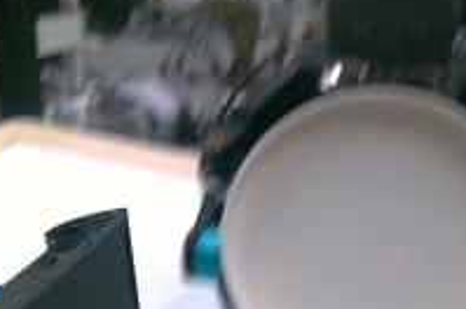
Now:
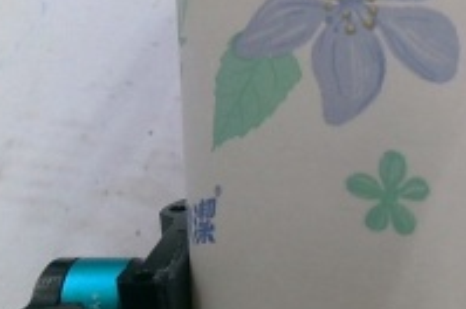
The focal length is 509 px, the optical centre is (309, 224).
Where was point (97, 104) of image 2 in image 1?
out of view
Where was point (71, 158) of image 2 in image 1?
out of view
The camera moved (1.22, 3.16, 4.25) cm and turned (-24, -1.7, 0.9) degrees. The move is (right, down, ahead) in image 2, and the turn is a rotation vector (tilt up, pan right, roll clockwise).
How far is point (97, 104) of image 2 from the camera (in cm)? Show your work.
Match in image 1: out of view, so can't triangulate
Depth ≈ 29.3 cm
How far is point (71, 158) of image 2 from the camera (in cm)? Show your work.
Match in image 1: out of view, so can't triangulate
Depth ≈ 26.7 cm
